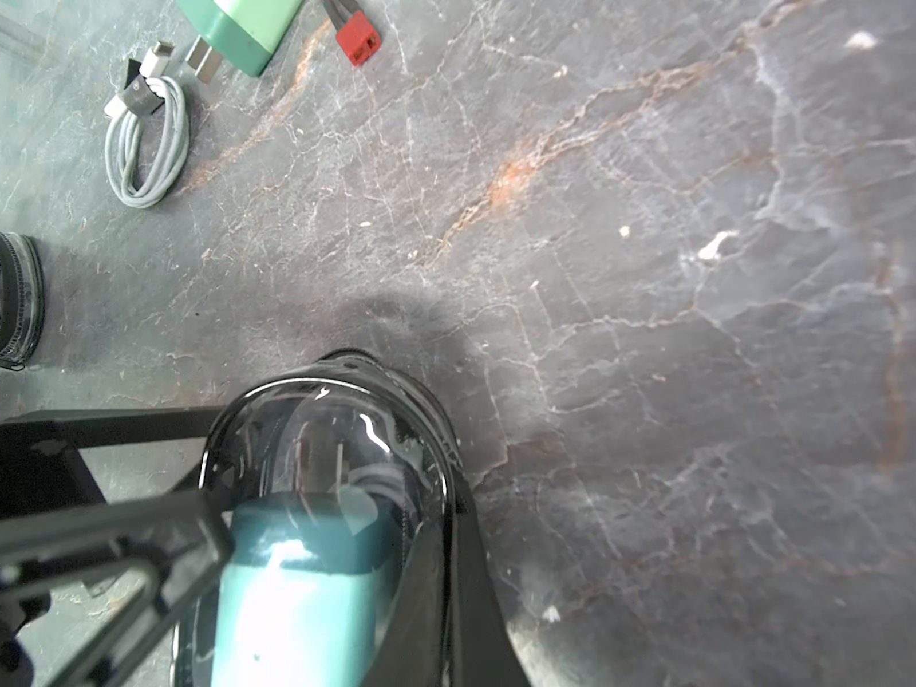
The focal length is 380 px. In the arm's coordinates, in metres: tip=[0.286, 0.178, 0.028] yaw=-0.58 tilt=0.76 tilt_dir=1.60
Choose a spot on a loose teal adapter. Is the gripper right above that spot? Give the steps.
Loose teal adapter: at (245, 30)
Spot straight below the gripper: (474, 528)
Offset right in the image ≈ -0.092 m
Offset up in the image ≈ 0.175 m
Image right, in the arm's axes = (cos(yaw), sin(yaw)) = (cos(-0.58), sin(-0.58)) = (0.836, -0.548)
Image up, in the arm's axes = (-sin(yaw), cos(yaw)) = (0.548, 0.836)
Move = offset right * image right + offset up * image up = -0.092 * (0.836, -0.548) + 0.175 * (0.548, 0.836) = (0.019, 0.197) m
Target = tip + move = (0.286, 0.178) + (0.019, 0.197) = (0.305, 0.375) m
Distance to move = sqrt(0.019^2 + 0.197^2) = 0.198 m
Lined up (within 0.02 m)? 0.198 >= 0.02, so no
